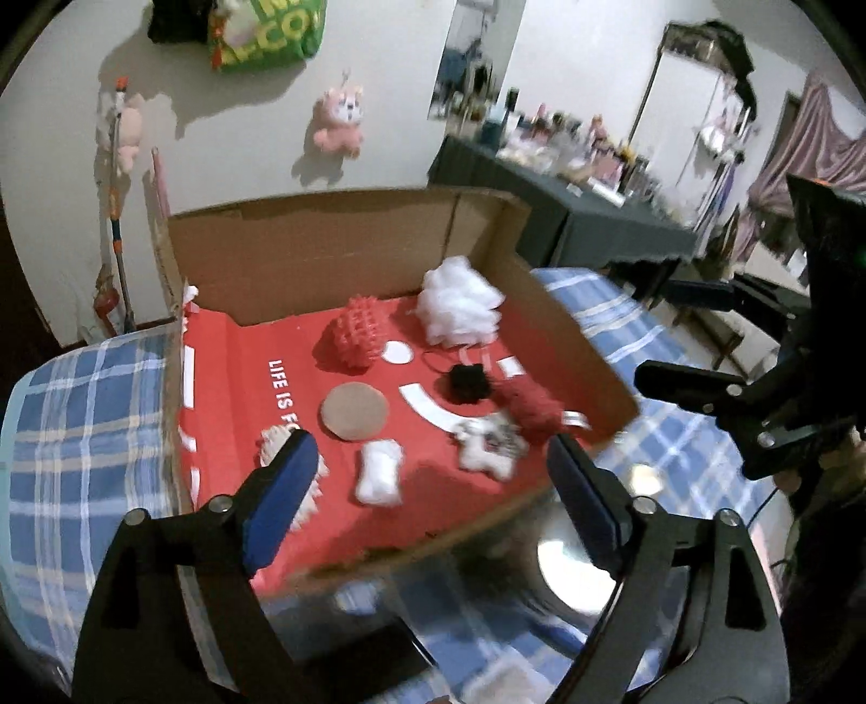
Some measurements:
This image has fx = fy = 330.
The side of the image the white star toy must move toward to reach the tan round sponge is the left.
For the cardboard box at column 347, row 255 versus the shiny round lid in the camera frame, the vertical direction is up.
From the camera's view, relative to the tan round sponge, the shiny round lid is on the right.
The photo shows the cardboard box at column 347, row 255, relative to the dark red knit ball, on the left.
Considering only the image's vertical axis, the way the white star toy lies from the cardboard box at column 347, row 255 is down.
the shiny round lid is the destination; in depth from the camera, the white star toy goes closer
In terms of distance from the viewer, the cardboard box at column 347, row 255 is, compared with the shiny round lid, farther.
